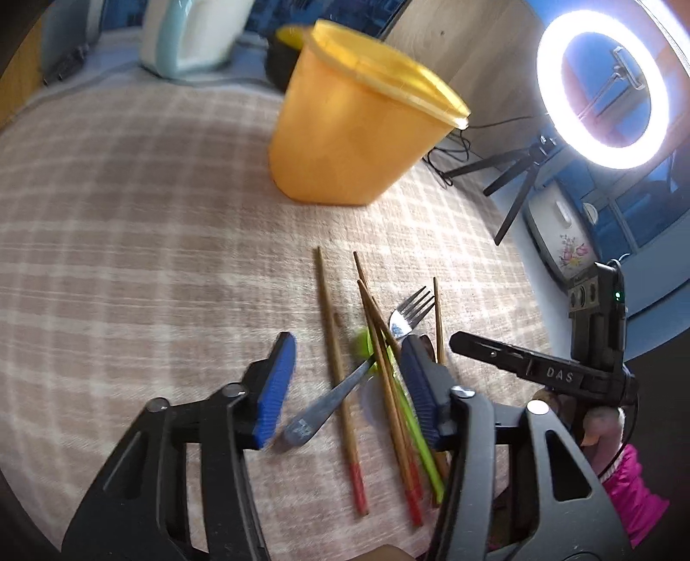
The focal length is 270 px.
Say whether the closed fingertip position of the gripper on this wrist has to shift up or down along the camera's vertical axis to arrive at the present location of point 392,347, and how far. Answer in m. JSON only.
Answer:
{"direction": "down", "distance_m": 0.023}

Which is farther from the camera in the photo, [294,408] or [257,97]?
[257,97]

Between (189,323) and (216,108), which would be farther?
(216,108)

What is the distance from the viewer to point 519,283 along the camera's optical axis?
39.3 centimetres

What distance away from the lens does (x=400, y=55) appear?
19.7 cm

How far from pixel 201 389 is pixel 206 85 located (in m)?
0.356

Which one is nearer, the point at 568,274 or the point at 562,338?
the point at 562,338

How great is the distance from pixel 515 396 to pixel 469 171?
355 mm

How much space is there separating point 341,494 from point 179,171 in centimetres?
29.0

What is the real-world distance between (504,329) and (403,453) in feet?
0.758

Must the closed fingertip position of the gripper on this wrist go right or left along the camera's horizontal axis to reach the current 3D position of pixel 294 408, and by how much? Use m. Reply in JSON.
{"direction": "left", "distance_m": 0.034}

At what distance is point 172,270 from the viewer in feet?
0.515

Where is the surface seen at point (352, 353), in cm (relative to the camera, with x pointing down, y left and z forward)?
(6.1, -0.5, 19.7)

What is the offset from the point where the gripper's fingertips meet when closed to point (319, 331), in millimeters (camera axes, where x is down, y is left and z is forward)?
(9, 19, 62)

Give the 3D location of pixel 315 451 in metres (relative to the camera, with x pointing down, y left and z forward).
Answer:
(0.121, 0.021, 0.150)

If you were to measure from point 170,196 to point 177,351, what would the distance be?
0.124m

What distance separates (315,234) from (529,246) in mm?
537

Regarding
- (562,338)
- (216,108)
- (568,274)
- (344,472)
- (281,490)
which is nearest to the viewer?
(281,490)

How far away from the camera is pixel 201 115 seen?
22.7 cm

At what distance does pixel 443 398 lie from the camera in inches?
2.85

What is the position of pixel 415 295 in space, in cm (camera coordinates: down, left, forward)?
(2.2, -6.7, 24.9)

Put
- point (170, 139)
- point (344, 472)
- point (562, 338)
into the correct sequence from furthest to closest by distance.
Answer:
1. point (562, 338)
2. point (170, 139)
3. point (344, 472)

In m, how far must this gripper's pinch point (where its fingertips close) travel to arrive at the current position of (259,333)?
0.071

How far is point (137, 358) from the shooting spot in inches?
4.79

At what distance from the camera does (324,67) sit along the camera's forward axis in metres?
0.124

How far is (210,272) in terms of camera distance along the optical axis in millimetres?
171

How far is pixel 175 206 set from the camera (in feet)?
0.577
